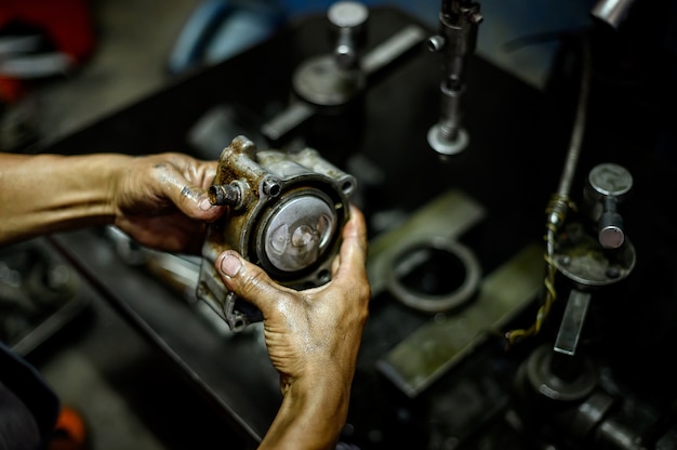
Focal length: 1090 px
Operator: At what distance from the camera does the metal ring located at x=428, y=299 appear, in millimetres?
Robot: Looks like 1162 mm.
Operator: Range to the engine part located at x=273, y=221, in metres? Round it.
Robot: I'd say 0.90 m.
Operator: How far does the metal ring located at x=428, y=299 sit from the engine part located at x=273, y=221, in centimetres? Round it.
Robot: I'd say 31 cm.
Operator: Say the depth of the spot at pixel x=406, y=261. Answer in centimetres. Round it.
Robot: 122 cm, roughly.
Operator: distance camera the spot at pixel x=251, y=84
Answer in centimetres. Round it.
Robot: 135 cm or so.
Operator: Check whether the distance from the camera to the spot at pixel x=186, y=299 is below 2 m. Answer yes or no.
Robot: Yes.
